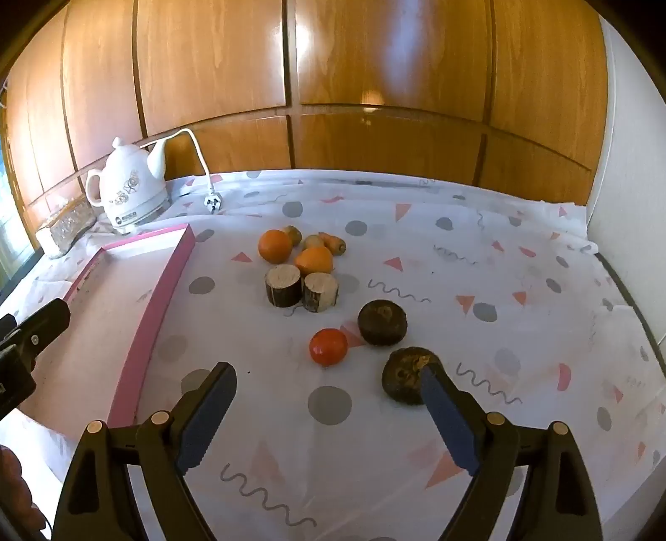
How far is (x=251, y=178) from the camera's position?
1.564ft

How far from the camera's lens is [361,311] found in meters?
0.216

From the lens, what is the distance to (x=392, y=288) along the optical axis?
0.872 feet

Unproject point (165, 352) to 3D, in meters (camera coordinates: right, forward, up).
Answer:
(-0.150, 0.188, -0.071)

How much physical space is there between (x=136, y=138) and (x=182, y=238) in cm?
45.5

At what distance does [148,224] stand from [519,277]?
0.599 meters

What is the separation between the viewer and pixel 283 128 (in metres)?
0.453

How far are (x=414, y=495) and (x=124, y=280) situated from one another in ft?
1.291

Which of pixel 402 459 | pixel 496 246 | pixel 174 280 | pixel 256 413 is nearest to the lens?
pixel 402 459

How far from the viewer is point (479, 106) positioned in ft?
1.219

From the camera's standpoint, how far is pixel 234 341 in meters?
0.204

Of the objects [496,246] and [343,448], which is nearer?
[343,448]

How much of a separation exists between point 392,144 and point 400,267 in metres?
0.294

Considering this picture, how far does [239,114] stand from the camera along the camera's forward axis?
435 mm

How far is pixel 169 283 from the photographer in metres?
0.241

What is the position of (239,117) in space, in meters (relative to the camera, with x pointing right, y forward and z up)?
(-0.187, 0.440, 0.319)

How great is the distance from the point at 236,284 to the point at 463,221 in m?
0.338

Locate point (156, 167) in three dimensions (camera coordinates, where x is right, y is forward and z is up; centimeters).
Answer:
(-34.4, 39.5, 21.2)

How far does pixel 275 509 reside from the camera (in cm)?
10.1

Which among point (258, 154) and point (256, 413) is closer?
point (256, 413)

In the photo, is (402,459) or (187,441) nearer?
(187,441)

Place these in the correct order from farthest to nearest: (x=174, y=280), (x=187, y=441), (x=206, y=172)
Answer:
(x=206, y=172) > (x=174, y=280) > (x=187, y=441)

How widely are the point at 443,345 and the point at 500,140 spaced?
1.528 ft
